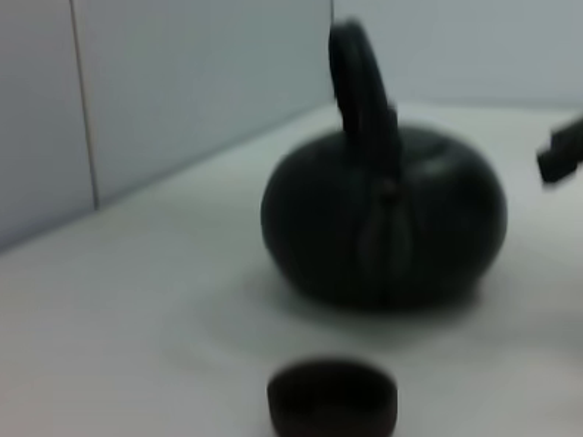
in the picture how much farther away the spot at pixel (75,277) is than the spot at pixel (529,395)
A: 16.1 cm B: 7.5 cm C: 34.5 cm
A
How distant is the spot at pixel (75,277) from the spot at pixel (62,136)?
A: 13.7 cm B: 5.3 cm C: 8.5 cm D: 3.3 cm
A
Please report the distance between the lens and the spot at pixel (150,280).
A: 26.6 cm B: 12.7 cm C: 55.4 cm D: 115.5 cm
C
